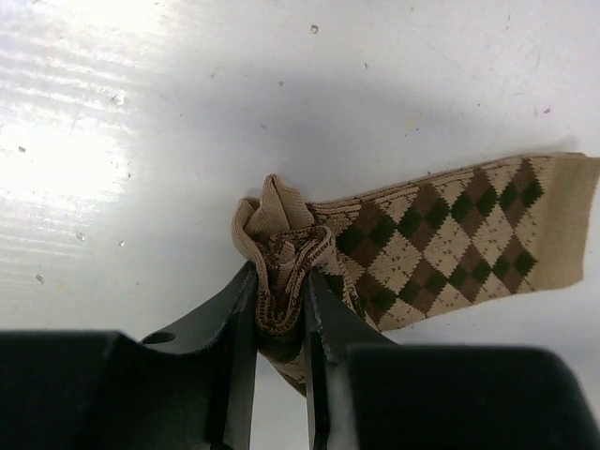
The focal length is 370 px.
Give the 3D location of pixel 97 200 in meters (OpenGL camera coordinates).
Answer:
(-0.076, 0.010, -0.139)

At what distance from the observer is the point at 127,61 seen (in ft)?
0.41

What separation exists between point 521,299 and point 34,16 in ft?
0.89

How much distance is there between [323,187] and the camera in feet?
0.53

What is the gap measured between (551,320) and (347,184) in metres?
0.18

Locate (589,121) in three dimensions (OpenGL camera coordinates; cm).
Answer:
(14.8, 5.4, -18.5)

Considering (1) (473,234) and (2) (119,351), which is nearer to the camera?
(2) (119,351)

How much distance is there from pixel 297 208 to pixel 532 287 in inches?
5.94

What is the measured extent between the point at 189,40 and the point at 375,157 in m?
0.09

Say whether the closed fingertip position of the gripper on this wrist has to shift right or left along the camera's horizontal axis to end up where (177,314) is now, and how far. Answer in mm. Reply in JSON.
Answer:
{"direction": "left", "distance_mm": 49}

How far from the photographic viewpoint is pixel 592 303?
24.5 cm

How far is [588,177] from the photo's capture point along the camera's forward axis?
7.37 inches

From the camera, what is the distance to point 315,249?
0.458ft

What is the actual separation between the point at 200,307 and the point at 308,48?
10.2cm

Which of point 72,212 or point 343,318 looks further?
point 72,212

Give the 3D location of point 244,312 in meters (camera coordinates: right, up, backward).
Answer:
(-0.015, -0.023, -0.100)

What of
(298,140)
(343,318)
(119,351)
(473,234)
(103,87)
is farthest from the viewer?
(473,234)

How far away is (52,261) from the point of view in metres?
0.14

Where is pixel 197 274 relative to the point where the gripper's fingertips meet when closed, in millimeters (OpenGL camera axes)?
(-39, -3, -12)

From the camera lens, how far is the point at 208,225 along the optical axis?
0.505 feet

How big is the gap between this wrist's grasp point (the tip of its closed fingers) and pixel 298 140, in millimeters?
54

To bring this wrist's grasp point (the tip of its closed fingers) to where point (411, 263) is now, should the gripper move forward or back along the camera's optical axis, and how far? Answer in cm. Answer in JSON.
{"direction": "forward", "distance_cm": 3.0}

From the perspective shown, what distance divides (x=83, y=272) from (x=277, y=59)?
11.4 cm

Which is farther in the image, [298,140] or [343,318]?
[298,140]

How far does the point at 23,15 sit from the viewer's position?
112 millimetres

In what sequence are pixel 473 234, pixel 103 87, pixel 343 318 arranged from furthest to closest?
pixel 473 234 → pixel 103 87 → pixel 343 318

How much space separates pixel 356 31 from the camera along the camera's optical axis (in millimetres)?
139
